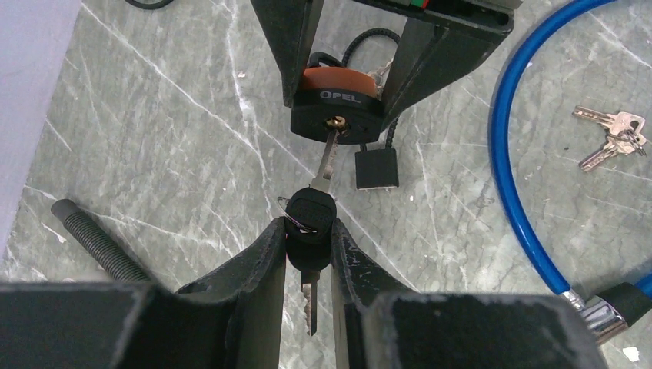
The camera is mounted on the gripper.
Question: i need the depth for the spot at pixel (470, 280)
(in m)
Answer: 0.261 m

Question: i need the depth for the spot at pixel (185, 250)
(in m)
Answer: 0.347 m

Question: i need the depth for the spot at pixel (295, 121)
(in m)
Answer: 0.166 m

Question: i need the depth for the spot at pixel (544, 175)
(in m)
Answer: 0.247 m

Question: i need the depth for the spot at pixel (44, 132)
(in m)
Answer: 0.420 m

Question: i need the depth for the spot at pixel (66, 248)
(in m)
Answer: 0.402 m

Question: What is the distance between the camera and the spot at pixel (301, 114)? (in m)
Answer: 0.162 m

